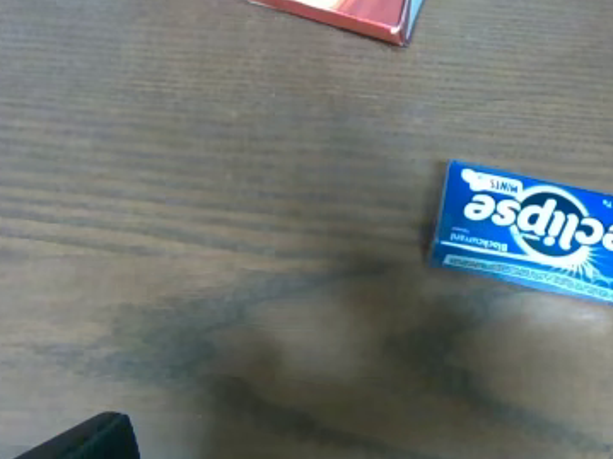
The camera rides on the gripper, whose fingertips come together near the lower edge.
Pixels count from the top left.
Query: Distance from the jaw tips to the blue mint box seen at <545, 236> along the approach axis in cm? A rough figure will do. Write numbers in words.
Result: eleven centimetres
Query: do i go right to grab the blue mint box seen at <545, 236>?
Result: yes
